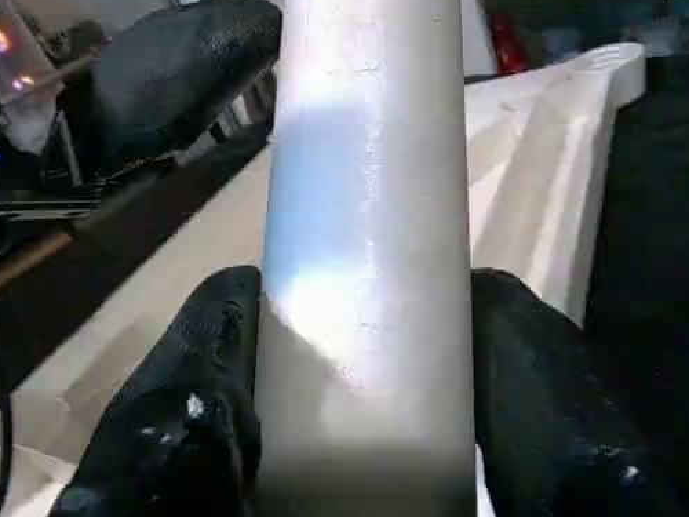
Give a pixel on the leg, and its distance along the optical axis in metres.
(363, 131), 0.094m

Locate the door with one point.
Not in this picture.

Quick check: how far is the spot at pixel (415, 415) from the spot at pixel (401, 153)? Measure in metres. Just the number.
0.043

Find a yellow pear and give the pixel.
Yellow pear not visible.

How far back from the lens is the spot at pixel (178, 295)? Measure in metres. Just the number.
0.457

